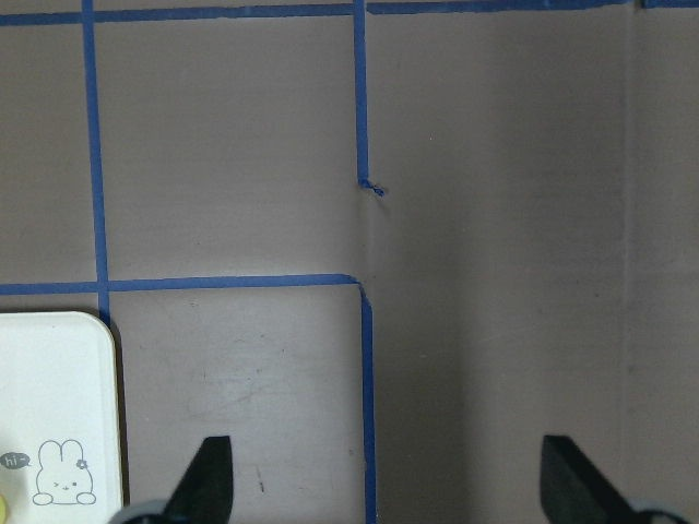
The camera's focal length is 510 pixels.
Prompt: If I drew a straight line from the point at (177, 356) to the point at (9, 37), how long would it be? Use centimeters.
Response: That's roughly 32 cm.

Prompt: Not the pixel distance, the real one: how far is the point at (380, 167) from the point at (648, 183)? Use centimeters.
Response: About 24 cm.

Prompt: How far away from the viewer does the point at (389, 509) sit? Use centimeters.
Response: Estimated at 48 cm.

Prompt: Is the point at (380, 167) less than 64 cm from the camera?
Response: yes

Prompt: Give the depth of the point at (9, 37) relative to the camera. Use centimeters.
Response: About 45 cm.

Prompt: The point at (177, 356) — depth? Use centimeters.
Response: Its depth is about 47 cm.

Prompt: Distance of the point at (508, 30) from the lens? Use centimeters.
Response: Close to 45 cm.

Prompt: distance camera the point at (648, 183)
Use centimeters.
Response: It's about 46 cm away.

